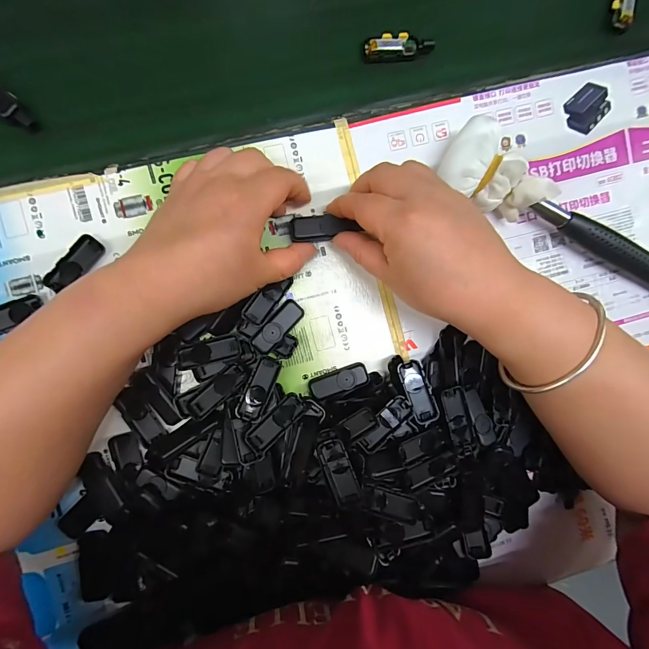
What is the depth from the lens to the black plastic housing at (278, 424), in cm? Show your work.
Edge pixels: (250, 446), (300, 400)
Physical span across the view: about 4.8 cm
Span in the image = sqrt((300 - 250)^2 + (446 - 400)^2) = 68 px
Focal length: about 340 px
Distance = focal length * physical span / span in the image = 340 * 4.8 / 68 = 24.0 cm
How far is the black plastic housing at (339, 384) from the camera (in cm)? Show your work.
Edge pixels: (310, 393), (367, 372)
Physical span across the view: about 4.7 cm
Span in the image = sqrt((367 - 310)^2 + (393 - 372)^2) = 61 px
Distance = focal length * physical span / span in the image = 340 * 4.7 / 61 = 26.2 cm
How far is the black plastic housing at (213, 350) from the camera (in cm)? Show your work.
Edge pixels: (178, 359), (240, 344)
Physical span across the view: about 4.6 cm
Span in the image = sqrt((240 - 178)^2 + (359 - 344)^2) = 64 px
Distance = focal length * physical span / span in the image = 340 * 4.6 / 64 = 24.4 cm
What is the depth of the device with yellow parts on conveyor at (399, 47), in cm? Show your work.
Edge pixels: (362, 48), (435, 44)
Physical span across the view: about 6.0 cm
Span in the image = sqrt((435 - 362)^2 + (48 - 44)^2) = 73 px
Distance = focal length * physical span / span in the image = 340 * 6.0 / 73 = 27.9 cm
